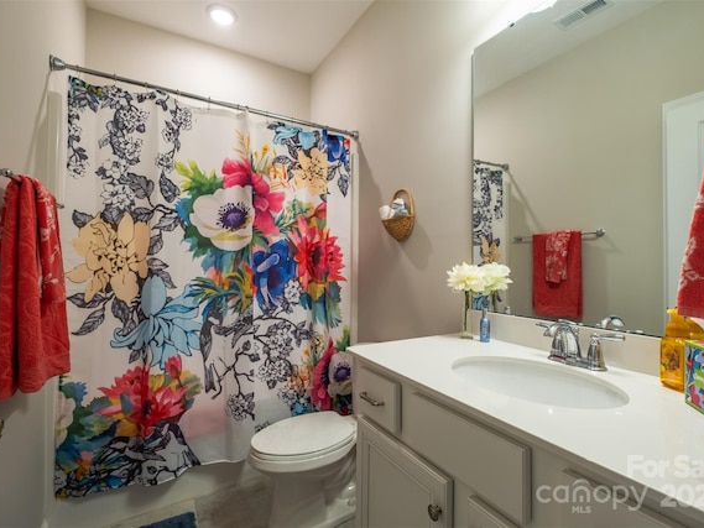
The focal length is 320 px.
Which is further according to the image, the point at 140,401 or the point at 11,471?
the point at 140,401

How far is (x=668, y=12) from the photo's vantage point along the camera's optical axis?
79 centimetres

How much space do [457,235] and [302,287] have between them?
0.86 metres

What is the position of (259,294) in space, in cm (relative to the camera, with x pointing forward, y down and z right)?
(166, 16, -47)

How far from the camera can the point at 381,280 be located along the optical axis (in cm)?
177

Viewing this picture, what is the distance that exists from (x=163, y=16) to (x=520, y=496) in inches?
107

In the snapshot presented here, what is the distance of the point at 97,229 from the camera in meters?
1.41

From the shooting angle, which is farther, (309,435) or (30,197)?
(309,435)

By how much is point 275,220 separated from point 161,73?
131 cm

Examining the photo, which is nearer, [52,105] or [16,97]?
[16,97]

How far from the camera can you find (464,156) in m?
1.32

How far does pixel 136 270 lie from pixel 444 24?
174cm

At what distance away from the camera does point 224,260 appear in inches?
62.8

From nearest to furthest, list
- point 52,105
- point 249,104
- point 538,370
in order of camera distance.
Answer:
point 538,370
point 52,105
point 249,104

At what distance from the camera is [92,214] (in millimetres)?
1406

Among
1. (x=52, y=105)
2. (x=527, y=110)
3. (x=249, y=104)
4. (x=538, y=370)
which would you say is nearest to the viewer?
(x=538, y=370)

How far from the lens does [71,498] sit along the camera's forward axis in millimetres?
1479

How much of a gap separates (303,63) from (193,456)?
101 inches

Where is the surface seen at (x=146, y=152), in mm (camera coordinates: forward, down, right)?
(1491, -509, -935)

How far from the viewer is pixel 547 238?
1069 mm

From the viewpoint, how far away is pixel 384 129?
1.76 metres

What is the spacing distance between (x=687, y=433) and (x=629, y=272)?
476 mm

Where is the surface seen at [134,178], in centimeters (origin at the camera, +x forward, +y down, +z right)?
(147, -38, -98)
